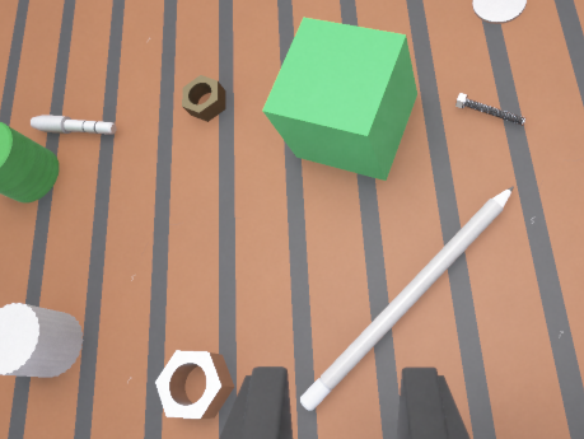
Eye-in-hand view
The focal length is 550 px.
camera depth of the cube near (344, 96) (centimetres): 21.2
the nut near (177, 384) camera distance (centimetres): 23.9
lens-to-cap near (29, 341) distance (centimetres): 24.3
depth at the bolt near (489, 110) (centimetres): 23.5
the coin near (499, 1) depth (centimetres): 25.2
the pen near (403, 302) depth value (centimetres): 21.9
